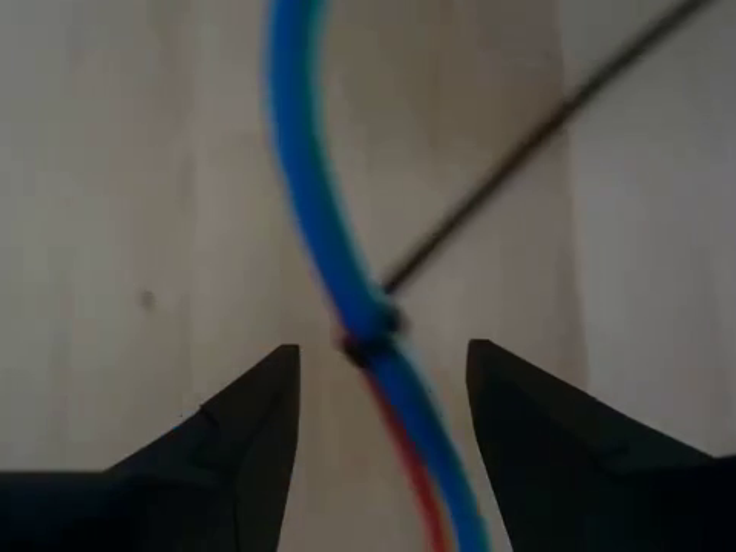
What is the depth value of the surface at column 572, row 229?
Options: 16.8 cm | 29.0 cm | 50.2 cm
16.8 cm
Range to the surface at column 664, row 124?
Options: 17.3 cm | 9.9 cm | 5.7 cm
17.3 cm
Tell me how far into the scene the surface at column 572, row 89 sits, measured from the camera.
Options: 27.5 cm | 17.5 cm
17.5 cm
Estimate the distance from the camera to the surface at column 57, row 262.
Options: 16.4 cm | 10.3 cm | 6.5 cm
16.4 cm
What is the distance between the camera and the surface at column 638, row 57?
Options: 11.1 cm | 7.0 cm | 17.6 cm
17.6 cm
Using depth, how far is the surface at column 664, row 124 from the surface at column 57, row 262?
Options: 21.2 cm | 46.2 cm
21.2 cm
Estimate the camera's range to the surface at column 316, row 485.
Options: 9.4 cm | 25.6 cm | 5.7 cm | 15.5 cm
15.5 cm
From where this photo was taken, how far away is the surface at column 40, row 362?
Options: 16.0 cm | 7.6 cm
16.0 cm
